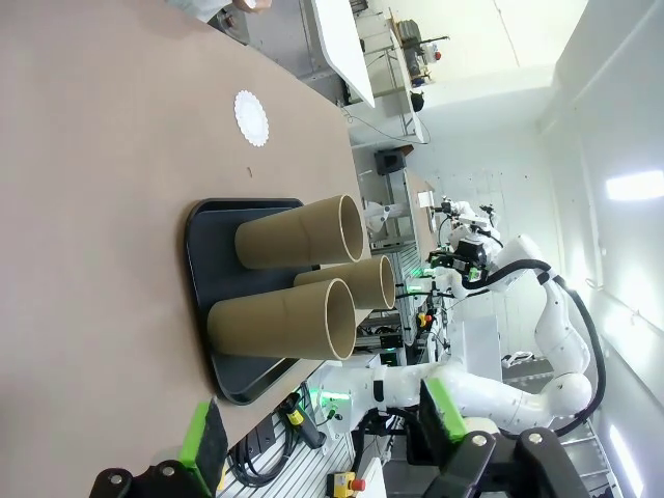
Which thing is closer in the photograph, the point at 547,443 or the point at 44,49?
the point at 547,443

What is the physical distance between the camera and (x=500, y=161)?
350.3 centimetres

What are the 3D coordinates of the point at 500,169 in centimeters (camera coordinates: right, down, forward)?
(180.2, -89.7, 351.3)

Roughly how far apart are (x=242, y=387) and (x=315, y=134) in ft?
1.931

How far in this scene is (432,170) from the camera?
3.739 metres

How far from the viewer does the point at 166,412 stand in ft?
1.143

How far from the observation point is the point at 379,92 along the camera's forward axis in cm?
354.6

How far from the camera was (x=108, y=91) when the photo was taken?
30.8cm

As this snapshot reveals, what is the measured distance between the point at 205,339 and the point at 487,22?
16.731 ft

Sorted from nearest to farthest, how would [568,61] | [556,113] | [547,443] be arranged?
[547,443]
[568,61]
[556,113]

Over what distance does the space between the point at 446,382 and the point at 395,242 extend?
96.82 inches

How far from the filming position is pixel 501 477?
3.12 inches

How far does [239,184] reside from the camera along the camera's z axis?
528 millimetres

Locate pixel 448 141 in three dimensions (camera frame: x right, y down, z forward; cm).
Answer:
(129.1, -120.6, 366.9)

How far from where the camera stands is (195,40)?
1.446 ft

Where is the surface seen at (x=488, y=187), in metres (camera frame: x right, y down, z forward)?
(1.671, -0.714, 3.572)

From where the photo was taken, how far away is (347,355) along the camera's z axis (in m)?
0.395

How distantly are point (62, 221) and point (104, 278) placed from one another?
0.066 metres

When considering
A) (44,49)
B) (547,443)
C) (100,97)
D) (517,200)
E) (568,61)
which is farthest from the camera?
(517,200)

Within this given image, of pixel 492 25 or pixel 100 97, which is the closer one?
pixel 100 97

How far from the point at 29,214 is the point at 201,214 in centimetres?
22.4

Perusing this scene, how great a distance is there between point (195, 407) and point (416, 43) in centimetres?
421.8

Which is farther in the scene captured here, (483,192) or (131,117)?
(483,192)
